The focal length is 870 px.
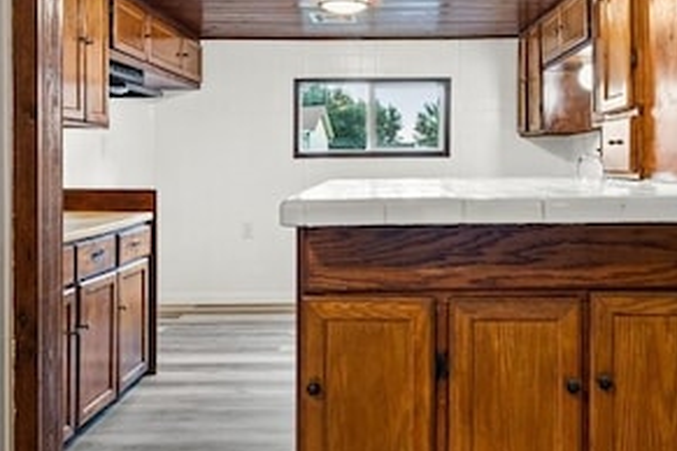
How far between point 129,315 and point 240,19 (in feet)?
7.50

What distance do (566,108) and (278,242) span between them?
260 centimetres

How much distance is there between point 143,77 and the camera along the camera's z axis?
515 cm

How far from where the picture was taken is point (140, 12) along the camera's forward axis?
4.70 meters

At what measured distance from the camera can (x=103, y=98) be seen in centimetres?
404

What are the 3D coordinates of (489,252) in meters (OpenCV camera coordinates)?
(0.31, 0.05, 1.75)

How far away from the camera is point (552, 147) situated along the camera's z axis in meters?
6.30

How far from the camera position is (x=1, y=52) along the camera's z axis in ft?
8.09

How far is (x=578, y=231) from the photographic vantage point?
5.72ft

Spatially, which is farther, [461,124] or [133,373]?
[461,124]

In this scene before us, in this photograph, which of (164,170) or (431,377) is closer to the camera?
(431,377)

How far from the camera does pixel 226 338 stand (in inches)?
215

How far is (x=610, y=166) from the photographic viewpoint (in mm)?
3085

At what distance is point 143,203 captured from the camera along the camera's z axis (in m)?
4.40

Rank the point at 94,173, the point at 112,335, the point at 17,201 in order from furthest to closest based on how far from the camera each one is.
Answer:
the point at 94,173, the point at 112,335, the point at 17,201

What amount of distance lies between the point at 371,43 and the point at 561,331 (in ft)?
16.0

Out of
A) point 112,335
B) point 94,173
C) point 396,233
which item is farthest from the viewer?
point 94,173

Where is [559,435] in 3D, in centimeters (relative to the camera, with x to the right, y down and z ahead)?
(45, 43, 177)

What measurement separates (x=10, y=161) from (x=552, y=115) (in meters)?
3.44

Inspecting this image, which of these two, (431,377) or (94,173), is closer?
(431,377)

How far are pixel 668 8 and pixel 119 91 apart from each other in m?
3.71

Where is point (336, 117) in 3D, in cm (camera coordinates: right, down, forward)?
(-1, -82, 650)

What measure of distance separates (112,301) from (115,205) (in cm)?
75
